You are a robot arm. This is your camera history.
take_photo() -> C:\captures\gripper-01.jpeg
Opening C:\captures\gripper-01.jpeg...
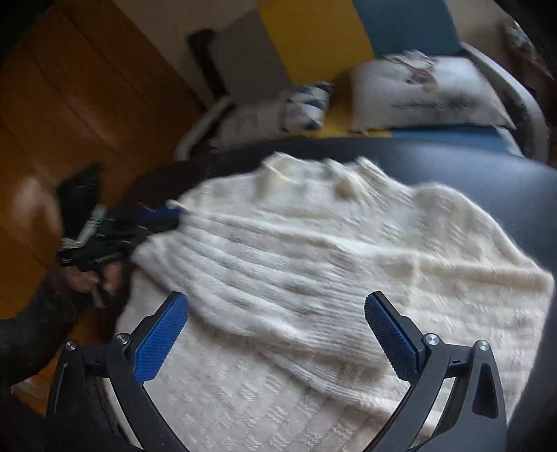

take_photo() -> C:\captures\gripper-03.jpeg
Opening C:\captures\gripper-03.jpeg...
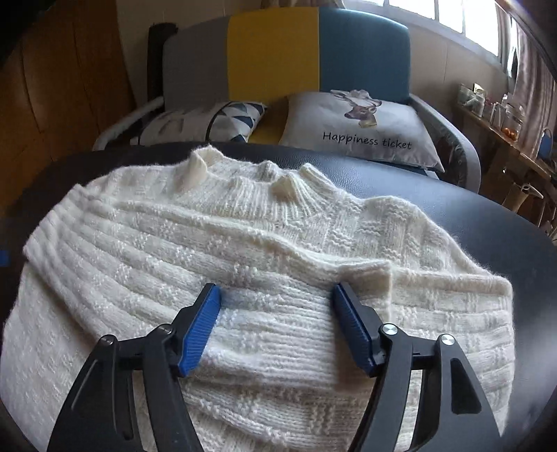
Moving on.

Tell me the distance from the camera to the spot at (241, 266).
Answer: 13.0 cm.
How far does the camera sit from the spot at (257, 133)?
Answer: 70.1 cm.
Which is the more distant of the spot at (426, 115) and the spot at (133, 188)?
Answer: The spot at (426, 115).
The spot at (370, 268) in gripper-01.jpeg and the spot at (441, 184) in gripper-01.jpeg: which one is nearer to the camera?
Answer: The spot at (370, 268) in gripper-01.jpeg.
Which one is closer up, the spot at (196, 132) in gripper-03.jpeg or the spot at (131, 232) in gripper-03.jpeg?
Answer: The spot at (131, 232) in gripper-03.jpeg.
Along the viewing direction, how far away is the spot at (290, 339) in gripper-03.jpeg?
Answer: 9.8 cm.
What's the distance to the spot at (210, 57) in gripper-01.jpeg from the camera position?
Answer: 79.7 cm.
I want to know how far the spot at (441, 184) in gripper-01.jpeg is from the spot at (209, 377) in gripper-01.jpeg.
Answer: 31.2 cm.
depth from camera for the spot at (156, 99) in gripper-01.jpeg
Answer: 106.9 cm.
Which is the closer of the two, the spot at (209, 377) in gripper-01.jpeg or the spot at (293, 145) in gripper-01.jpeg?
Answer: The spot at (209, 377) in gripper-01.jpeg.
